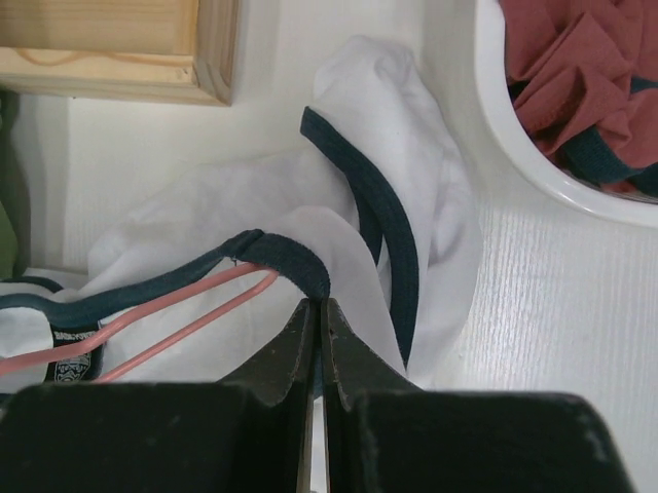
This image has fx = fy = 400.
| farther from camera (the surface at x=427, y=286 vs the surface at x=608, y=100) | the surface at x=427, y=286 |
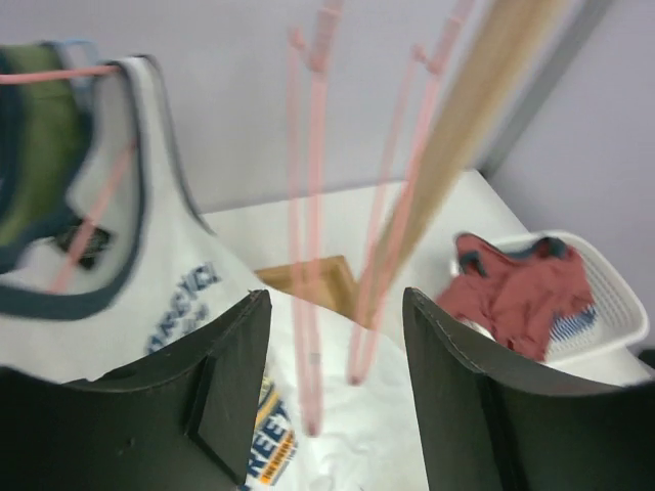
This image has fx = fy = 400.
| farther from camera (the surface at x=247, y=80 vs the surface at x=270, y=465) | the surface at x=247, y=80 |
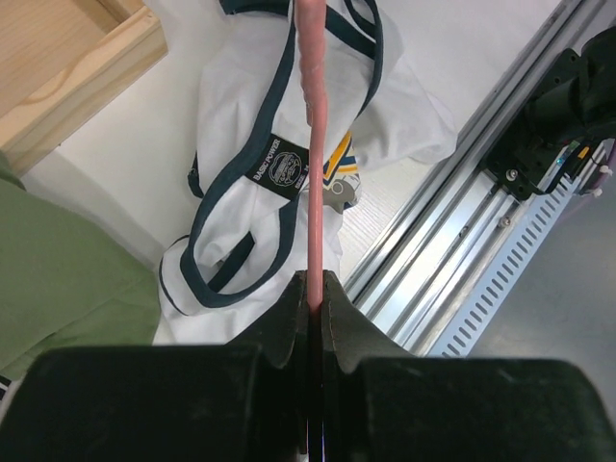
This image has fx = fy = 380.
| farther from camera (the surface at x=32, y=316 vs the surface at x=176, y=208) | the surface at x=176, y=208 |
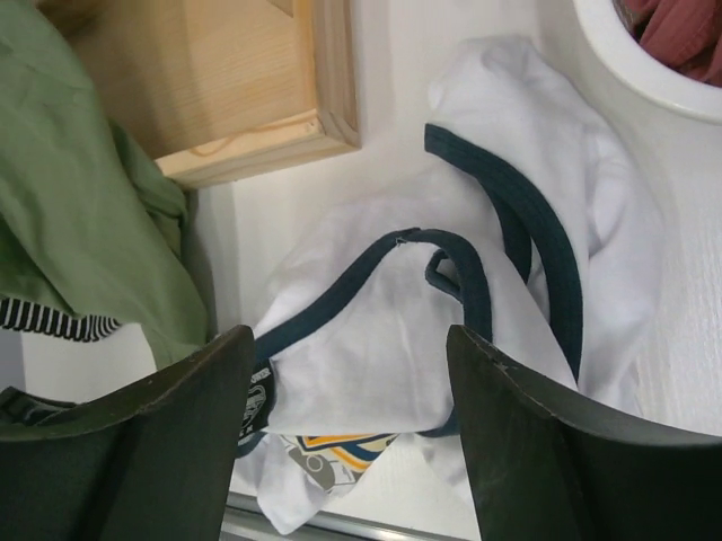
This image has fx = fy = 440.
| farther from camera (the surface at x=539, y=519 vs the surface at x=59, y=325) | the surface at x=59, y=325 |
